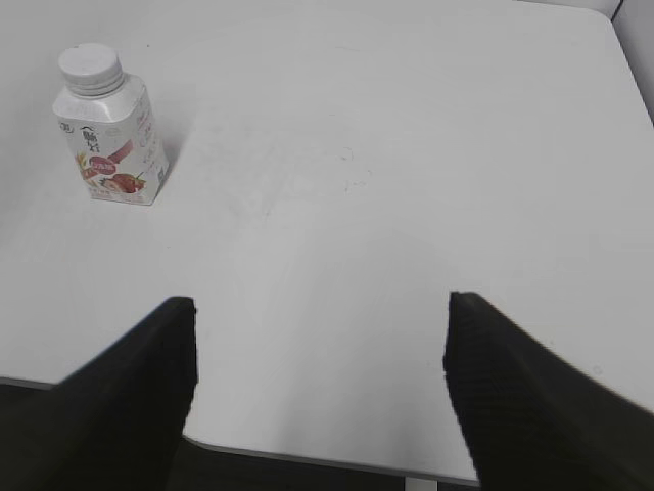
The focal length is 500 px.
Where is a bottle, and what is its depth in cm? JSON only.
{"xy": [110, 138], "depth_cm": 37.4}
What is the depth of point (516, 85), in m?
0.559
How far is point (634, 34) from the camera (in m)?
0.633
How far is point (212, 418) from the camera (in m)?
0.332
